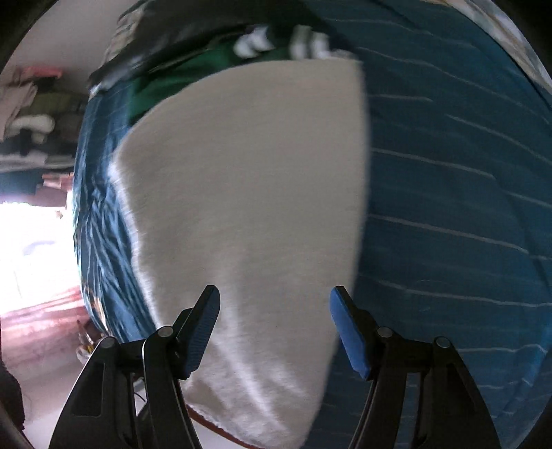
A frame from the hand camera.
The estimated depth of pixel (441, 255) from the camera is 6 inches.
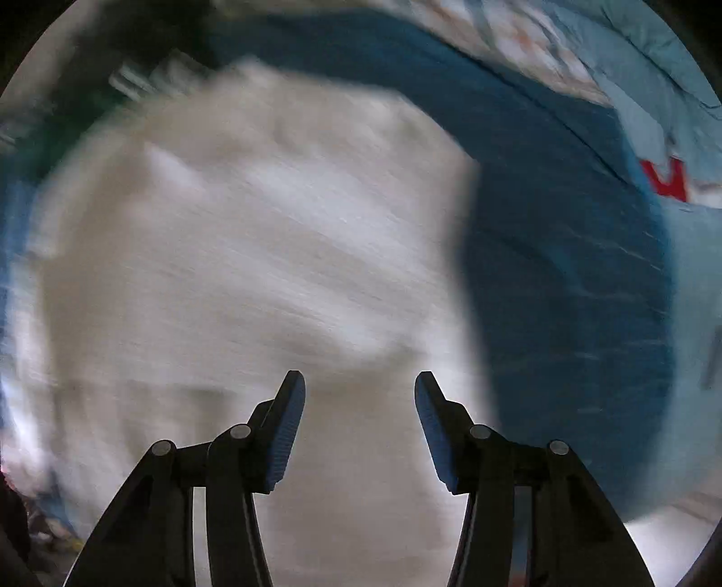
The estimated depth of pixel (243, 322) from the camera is 5 inches.
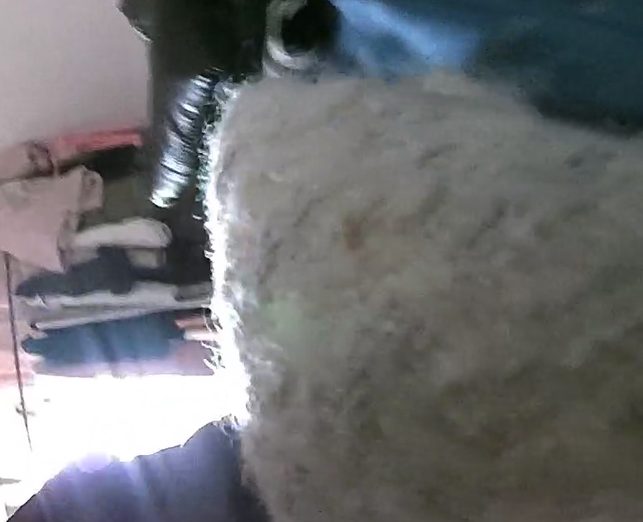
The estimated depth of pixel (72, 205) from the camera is 71 inches.
